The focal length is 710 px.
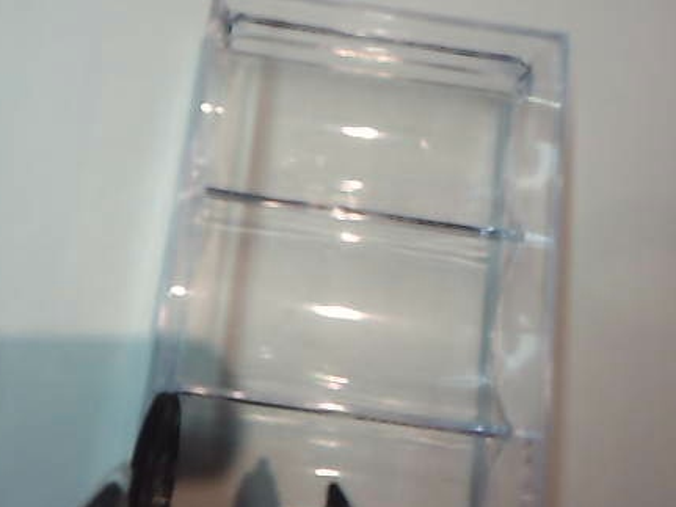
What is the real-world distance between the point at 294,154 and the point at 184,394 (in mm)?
60

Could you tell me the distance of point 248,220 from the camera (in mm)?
161

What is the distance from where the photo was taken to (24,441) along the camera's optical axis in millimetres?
147

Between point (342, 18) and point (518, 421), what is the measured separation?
103 millimetres

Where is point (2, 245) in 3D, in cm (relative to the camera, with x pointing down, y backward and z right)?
(-0.2, -15.3, -7.4)

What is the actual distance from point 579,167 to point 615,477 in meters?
0.07

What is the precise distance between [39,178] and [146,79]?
0.110 feet

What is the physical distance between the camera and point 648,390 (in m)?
0.17

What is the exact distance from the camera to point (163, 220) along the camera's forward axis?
0.520 feet

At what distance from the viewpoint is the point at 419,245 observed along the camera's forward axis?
166 mm

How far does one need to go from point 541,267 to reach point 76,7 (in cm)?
12.5

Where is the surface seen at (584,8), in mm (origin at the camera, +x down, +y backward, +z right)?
(-62, -182, 62)

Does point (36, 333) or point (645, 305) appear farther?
point (645, 305)

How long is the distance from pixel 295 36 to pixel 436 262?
64 mm

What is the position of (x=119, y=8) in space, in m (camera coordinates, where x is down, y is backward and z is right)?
(-0.058, -0.165, -0.052)

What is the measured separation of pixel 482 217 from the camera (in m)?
0.17

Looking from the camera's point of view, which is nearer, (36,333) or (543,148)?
(36,333)

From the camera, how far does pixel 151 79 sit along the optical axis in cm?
16.3

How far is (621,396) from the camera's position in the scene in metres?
0.17

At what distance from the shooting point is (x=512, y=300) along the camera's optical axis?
0.17m
